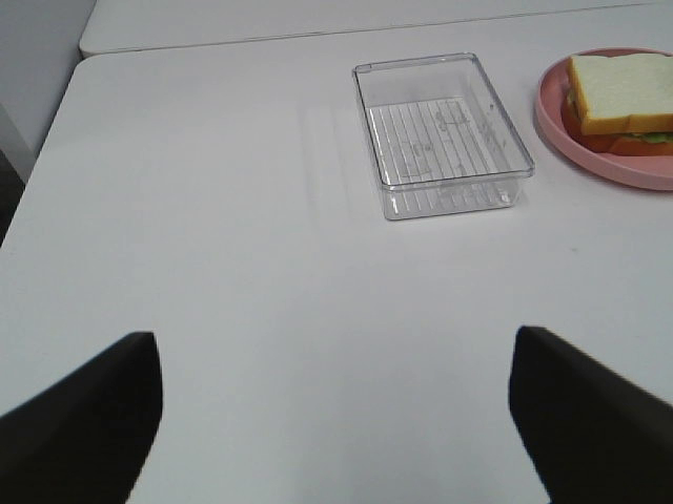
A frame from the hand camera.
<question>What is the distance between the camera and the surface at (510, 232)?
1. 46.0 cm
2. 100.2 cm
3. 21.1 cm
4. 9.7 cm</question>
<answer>1</answer>
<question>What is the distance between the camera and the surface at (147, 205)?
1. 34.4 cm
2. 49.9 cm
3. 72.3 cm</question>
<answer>2</answer>
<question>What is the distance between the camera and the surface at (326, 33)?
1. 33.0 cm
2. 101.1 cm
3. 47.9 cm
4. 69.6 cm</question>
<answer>4</answer>
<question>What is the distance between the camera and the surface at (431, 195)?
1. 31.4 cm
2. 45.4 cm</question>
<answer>2</answer>
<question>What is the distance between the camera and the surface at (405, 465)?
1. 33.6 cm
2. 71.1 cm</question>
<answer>1</answer>
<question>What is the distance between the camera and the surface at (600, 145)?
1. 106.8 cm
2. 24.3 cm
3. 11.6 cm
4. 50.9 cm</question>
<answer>4</answer>
